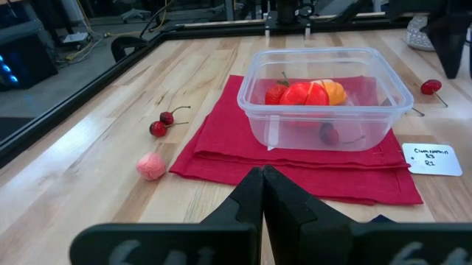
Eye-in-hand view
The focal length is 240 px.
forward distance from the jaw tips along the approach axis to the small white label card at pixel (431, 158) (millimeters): 138
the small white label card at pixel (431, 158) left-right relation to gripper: right
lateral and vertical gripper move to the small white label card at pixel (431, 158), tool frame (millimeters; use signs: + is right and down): 200, 57
